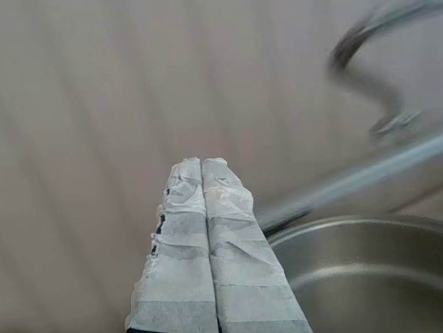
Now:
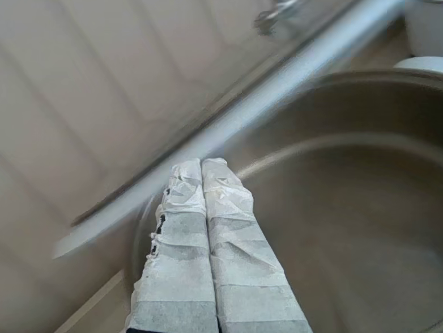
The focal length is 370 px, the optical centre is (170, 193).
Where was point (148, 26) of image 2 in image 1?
[280, 117]
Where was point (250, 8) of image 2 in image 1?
[374, 121]
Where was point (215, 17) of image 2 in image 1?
[340, 122]
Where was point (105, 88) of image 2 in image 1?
[224, 159]
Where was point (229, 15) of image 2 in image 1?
[352, 123]
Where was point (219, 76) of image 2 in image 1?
[324, 171]
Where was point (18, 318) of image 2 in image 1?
[80, 328]
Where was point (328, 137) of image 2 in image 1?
[416, 271]
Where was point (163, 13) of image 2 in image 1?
[297, 109]
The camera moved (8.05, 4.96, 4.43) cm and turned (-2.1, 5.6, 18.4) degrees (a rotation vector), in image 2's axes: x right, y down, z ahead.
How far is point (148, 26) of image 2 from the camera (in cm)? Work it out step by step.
Match in image 1: (280, 117)
Lens distortion: small
Corrected for the turn = (280, 117) rotated by (2.1, -5.6, -18.4) degrees = (212, 80)
Disparity in x = 212 - 148 = 64 px
Pixels from centre = 212 - 170 = 42 px
Depth = (focal length · move right - pixels from centre · move ahead) / disparity = (370 · 8.05 - 42 · 4.43) / 64 = (2978.5 - 186.06) / 64 = 2792.44 / 64 = 43.6 cm
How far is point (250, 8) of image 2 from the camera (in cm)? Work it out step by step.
Match in image 1: (374, 121)
Lens distortion: small
Corrected for the turn = (374, 121) rotated by (2.1, -5.6, -18.4) degrees = (298, 57)
Disparity in y = 57 - 8 = 49 px
Pixels from centre = 57 - 193 = -136 px
Depth = (focal length · move down - pixels from centre · move ahead) / disparity = (370 · 4.96 - (-136) · 4.43) / 49 = (1835.2 - (-602.48)) / 49 = 2437.68 / 49 = 49.7 cm
